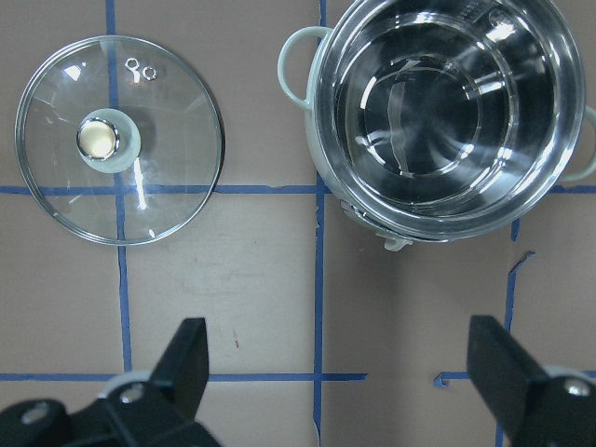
distance the point at [388, 348] and the point at [130, 80]
Use cm. Tell me briefly. Somewhere around 44.6 cm.
What is the distance between the point at [411, 107] and the point at [361, 250], measured point to point in cm? Tell me briefly. It comes to 17.6 cm.
Camera-to-point at [130, 80] range in cm? Tell me briefly. About 49.8 cm.
Could you tell me how far apart the point at [101, 333] and the point at [148, 43] really are in cm? Tell me briefly. Around 35.1 cm.
How far into the scene is the point at [411, 107], counting from the camera in cm? Tell me briefly. Looks like 47.1 cm.
